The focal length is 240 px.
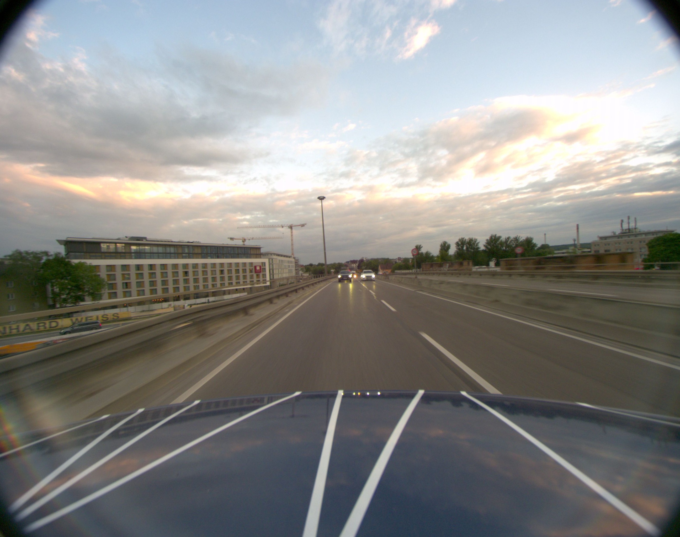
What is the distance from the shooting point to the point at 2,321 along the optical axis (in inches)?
2089

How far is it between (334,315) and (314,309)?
165 cm

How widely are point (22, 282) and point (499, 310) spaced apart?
9471 centimetres

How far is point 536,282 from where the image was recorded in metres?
18.3

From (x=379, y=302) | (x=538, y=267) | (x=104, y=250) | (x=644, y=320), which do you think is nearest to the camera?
(x=644, y=320)

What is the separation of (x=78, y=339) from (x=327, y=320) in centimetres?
4795

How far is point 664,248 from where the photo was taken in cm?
7869

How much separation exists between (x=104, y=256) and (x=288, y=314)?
10003 centimetres

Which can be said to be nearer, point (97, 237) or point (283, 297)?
point (283, 297)

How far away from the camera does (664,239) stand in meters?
79.8

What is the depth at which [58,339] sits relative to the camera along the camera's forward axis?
115 ft

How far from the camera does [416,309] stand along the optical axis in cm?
948

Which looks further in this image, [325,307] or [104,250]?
[104,250]

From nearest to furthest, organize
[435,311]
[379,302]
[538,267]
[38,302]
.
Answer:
[435,311]
[379,302]
[538,267]
[38,302]

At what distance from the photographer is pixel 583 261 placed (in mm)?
20041

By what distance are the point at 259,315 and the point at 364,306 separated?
4.49 metres

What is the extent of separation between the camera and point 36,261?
5476 centimetres

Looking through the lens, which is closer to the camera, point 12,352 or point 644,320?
point 644,320

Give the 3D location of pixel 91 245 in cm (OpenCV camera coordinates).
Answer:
(-7754, -798, 7422)

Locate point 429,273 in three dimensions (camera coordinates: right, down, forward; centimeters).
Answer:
(1656, 47, 4506)

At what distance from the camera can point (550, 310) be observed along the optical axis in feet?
22.3

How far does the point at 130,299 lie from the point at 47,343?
56047mm

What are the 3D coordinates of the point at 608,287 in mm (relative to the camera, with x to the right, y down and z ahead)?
(14826, 916, 13262)
